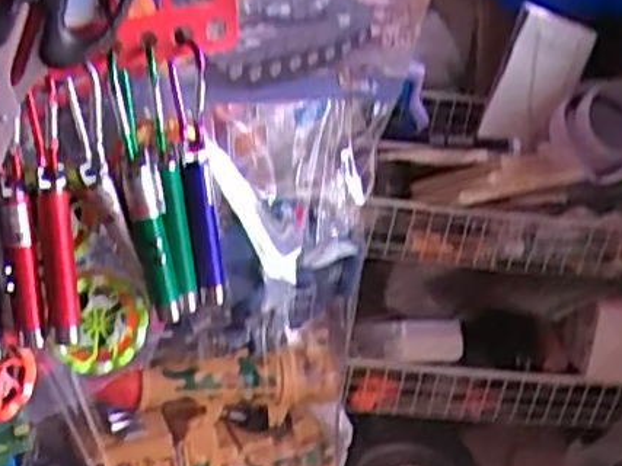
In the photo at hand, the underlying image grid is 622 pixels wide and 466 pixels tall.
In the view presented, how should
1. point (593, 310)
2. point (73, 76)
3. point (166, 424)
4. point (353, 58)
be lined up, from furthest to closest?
point (593, 310) > point (166, 424) > point (353, 58) > point (73, 76)

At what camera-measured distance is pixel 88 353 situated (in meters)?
0.36

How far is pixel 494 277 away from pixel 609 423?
14.4cm

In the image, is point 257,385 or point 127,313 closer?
point 127,313

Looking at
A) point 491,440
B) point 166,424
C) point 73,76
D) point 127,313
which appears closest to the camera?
point 73,76

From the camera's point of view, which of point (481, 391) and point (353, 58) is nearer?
point (353, 58)

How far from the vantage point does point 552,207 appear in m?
0.57

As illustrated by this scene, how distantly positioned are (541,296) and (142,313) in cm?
34.7

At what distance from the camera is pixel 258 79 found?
0.40m

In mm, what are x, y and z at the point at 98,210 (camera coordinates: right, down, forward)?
(-85, -9, 346)

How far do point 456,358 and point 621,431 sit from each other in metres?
0.15

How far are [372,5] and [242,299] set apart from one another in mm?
150

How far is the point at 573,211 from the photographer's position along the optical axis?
58.7cm

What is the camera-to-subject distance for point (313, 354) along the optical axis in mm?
498

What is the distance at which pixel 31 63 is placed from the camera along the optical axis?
31.4 cm

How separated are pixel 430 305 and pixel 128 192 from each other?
360 mm

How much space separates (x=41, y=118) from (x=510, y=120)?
1.288ft

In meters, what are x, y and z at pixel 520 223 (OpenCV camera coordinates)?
(0.139, -0.006, 0.583)

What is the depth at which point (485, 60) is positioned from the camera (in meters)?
0.65

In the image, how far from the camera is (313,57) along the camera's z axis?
1.298ft

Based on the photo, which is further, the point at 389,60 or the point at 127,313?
the point at 389,60

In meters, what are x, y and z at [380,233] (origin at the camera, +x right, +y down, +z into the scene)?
(0.046, 0.000, 0.575)

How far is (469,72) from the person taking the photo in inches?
26.58
